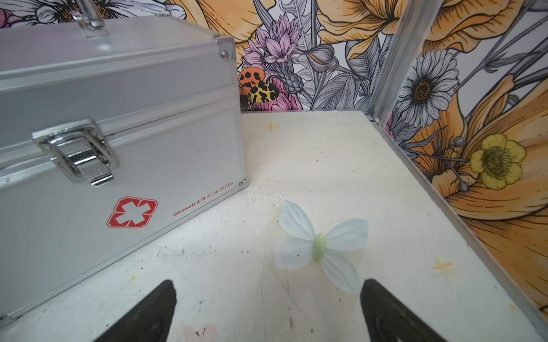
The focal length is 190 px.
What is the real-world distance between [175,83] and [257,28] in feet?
0.955

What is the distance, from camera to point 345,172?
0.964 feet

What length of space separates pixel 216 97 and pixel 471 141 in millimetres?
366

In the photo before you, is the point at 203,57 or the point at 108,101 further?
the point at 203,57

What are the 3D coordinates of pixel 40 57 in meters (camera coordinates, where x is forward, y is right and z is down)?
(0.111, -0.132, -0.065)

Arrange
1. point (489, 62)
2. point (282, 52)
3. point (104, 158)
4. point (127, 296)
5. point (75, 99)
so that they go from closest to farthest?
point (75, 99) → point (104, 158) → point (127, 296) → point (489, 62) → point (282, 52)

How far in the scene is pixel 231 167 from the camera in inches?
8.97

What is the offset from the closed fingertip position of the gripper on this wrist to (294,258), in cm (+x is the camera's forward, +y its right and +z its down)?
(10.7, 2.6, 2.9)

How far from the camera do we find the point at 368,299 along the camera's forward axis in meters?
0.088

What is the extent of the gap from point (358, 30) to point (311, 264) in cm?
41.0

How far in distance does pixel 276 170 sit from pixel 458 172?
28.9 cm

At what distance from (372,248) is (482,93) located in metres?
0.266

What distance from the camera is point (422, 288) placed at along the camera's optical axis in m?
0.187

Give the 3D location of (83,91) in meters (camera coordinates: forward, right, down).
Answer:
(0.113, -0.110, -0.048)

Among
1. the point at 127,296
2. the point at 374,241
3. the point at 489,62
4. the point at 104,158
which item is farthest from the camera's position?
the point at 489,62

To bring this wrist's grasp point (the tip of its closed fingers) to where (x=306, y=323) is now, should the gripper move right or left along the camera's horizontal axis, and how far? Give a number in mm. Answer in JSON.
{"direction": "right", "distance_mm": 31}

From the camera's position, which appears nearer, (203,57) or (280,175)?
(203,57)

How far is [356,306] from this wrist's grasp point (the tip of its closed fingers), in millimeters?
126

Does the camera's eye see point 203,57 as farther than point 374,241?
No

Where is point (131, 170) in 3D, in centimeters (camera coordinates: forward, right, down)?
(15.4, -11.1, -0.6)

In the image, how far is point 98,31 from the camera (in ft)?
0.507

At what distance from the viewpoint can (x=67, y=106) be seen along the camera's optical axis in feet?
0.367

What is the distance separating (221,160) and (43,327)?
19.6 centimetres

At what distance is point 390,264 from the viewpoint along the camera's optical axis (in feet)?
0.662

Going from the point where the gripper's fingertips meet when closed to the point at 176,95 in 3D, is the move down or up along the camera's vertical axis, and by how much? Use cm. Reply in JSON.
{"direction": "up", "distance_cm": 10.9}

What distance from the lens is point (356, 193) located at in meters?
0.266

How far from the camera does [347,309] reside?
0.566ft
